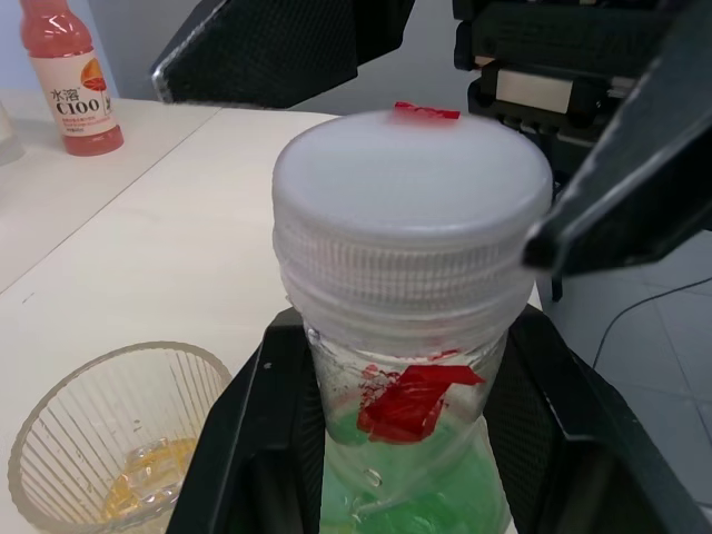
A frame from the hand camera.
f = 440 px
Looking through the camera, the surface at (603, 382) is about six centimetres away.
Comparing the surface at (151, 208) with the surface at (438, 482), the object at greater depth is the surface at (151, 208).
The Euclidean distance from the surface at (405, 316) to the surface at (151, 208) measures forty-two centimetres.
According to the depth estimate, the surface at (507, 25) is nine centimetres from the camera.
